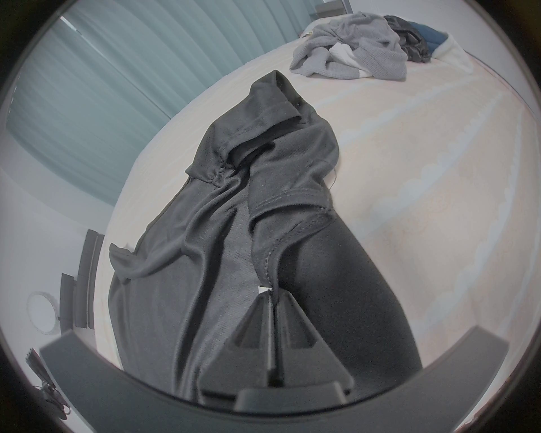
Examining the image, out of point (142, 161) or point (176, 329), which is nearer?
point (176, 329)

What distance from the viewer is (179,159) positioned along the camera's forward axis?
0.918 ft

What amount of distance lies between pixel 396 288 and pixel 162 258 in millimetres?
220

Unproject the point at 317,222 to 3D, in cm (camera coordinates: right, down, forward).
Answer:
(3.0, 0.4, 8.8)

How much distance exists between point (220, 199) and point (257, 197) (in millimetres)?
46

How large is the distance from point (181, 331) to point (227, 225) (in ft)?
0.365

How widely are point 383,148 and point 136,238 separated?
420mm

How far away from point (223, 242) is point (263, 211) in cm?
4.9

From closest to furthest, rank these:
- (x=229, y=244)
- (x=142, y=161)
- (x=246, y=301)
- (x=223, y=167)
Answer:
(x=246, y=301), (x=229, y=244), (x=223, y=167), (x=142, y=161)

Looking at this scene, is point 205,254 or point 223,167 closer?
point 205,254

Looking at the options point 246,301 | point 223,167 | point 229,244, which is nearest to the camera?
point 246,301

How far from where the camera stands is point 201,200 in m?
0.155

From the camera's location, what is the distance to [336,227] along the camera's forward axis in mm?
88

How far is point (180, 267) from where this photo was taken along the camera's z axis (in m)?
0.135

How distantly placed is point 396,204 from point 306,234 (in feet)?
0.234

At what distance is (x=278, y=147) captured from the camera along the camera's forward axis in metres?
0.108

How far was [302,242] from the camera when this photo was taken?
90 millimetres

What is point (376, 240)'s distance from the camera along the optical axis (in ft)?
0.272

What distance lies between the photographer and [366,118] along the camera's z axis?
12.0cm

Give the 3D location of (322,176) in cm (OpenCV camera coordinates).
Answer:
(3.9, -3.0, 10.3)

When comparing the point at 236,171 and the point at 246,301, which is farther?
the point at 236,171

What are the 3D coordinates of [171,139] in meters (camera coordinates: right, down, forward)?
(-0.361, -0.282, 0.430)

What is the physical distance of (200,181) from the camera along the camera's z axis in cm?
16.9
